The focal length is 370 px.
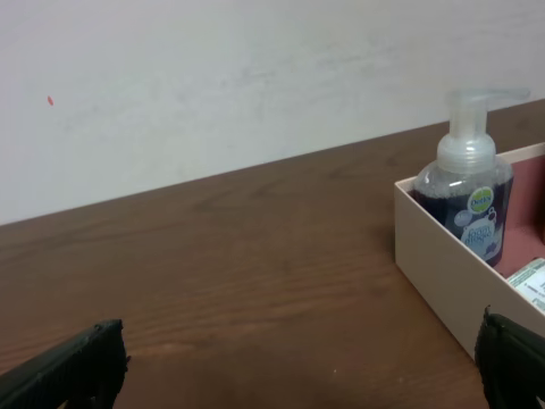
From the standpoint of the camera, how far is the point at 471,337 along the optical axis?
24.9cm

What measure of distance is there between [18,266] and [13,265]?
0.012 metres

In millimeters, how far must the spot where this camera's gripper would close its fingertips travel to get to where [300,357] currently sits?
213

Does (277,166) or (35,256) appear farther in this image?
(277,166)

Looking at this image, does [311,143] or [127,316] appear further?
[311,143]

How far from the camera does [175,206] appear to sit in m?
0.556

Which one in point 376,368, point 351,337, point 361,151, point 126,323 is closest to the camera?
point 376,368

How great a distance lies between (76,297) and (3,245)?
0.222m

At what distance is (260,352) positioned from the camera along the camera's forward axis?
30.0 cm

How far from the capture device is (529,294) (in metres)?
0.260

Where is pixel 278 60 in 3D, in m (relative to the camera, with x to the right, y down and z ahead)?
(0.010, -0.215, 0.552)

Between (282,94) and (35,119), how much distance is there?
1.167 ft

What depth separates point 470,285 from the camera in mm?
233

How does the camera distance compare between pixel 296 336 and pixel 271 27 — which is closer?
pixel 296 336

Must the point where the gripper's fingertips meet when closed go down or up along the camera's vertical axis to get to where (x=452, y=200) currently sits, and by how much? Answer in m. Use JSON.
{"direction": "up", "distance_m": 0.037}

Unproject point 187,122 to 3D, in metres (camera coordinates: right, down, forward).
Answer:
(-0.129, -0.126, 0.573)

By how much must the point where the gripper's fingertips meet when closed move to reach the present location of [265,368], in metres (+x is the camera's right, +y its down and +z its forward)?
(-0.010, 0.093, 0.191)

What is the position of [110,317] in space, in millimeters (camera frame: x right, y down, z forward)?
(-159, 112, 372)

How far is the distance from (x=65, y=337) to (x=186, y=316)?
11.8 centimetres

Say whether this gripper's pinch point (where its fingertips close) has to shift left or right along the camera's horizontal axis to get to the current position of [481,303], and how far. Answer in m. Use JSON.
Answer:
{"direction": "right", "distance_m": 0.128}

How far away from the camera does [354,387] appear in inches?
10.14

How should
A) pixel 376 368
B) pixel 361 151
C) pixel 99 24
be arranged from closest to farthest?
1. pixel 376 368
2. pixel 99 24
3. pixel 361 151

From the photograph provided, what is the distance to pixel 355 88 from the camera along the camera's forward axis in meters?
0.591

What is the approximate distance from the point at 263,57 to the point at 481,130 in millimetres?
362

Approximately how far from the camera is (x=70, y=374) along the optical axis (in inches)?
2.99

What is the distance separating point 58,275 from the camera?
455mm

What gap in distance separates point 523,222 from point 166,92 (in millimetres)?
488
